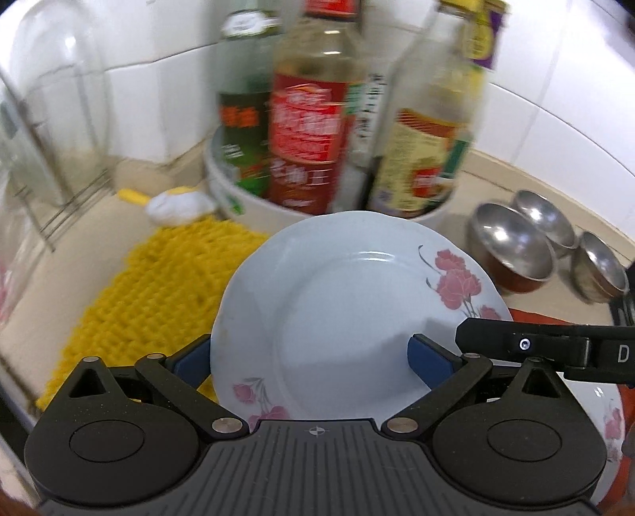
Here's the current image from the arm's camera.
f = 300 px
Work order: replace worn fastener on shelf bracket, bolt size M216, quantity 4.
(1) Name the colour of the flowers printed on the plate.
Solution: Pink
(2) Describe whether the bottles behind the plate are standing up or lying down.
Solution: The bottles are standing upright.
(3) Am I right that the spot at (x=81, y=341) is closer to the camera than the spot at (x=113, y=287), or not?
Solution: yes
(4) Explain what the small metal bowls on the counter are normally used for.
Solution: They are normally used to hold or serve small portions of food.
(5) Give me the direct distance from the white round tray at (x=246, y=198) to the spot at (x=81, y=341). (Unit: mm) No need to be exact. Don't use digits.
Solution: one hundred eighty-three millimetres
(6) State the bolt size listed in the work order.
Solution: M216
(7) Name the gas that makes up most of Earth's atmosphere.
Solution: Nitrogen
